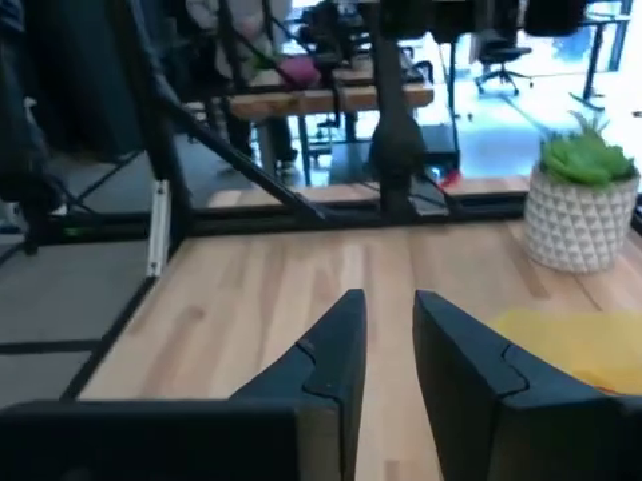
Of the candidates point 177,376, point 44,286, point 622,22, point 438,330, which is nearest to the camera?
point 438,330

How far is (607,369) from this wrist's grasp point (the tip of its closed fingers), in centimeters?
42.8

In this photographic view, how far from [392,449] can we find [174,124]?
1.821 ft

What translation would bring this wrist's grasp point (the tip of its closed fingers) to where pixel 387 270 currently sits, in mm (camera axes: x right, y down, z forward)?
(75, 24, 506)

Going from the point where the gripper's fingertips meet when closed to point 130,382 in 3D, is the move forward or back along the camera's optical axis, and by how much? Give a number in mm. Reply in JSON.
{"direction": "forward", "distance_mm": 378}

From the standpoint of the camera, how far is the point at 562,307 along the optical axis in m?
0.50

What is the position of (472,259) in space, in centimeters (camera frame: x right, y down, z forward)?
(21.9, 2.8, 61.2)

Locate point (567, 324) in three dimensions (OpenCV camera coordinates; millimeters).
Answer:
(242, 82, 408)

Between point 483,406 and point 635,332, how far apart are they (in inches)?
17.49

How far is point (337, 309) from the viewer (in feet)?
0.30

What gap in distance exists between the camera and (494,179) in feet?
2.68

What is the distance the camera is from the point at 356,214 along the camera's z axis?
726mm

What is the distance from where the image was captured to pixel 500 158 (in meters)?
3.04

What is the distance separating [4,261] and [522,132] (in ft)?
11.91

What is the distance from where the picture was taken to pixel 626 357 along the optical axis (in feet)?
1.36

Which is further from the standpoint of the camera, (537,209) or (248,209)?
(248,209)

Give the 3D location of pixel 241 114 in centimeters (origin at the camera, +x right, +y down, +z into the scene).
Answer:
(-29.1, -46.9, 164.6)

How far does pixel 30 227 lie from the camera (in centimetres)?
78.0

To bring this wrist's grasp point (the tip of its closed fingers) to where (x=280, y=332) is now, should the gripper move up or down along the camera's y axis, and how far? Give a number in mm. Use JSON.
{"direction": "down", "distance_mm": 92}

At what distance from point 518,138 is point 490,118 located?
0.59 meters

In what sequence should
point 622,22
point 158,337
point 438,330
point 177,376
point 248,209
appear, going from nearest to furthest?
point 438,330 → point 177,376 → point 158,337 → point 248,209 → point 622,22

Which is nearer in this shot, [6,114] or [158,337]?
[158,337]

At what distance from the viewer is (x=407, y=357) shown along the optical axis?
46.9 centimetres

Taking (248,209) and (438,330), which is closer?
(438,330)

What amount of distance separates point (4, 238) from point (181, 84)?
1.53 m

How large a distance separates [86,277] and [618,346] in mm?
2309

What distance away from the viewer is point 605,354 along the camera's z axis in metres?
0.42
